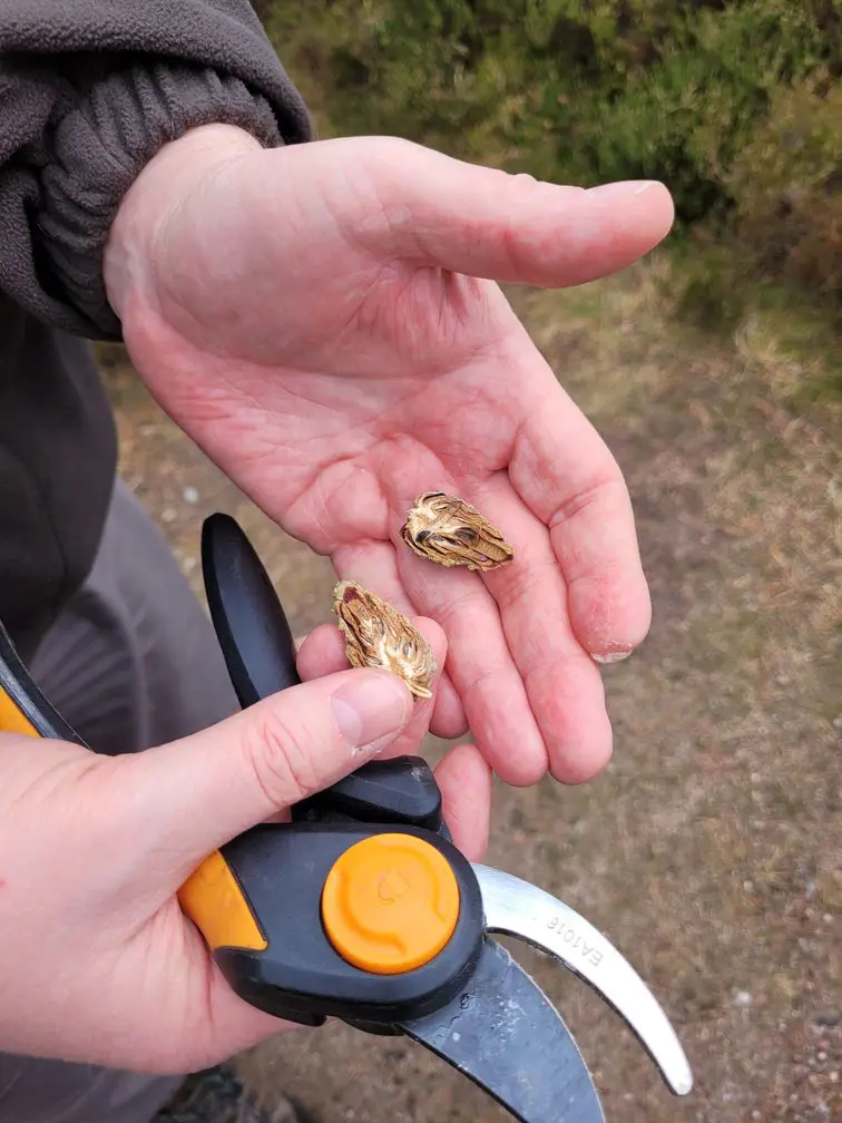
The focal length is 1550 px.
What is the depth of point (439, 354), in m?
0.354
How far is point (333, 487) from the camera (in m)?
0.367
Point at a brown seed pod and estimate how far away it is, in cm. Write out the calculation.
Pixel: (453, 534)
Edges: (408, 514), (511, 558)
Size in the image = sqrt((511 - 408)**2 + (558 - 514)**2) = 112 px
Physical size ~ 2.6 cm
Depth = focal length * physical size / size in the image = 1550 * 2.6 / 112 = 36.0 cm
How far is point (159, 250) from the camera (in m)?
0.343
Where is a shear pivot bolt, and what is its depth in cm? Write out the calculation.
Pixel: (390, 904)
Edges: (355, 966), (426, 842)
Size in the image = sqrt((426 - 355)**2 + (966 - 842)**2) = 143 px
Physical size ~ 2.6 cm
Depth = focal length * physical size / size in the image = 1550 * 2.6 / 143 = 28.2 cm
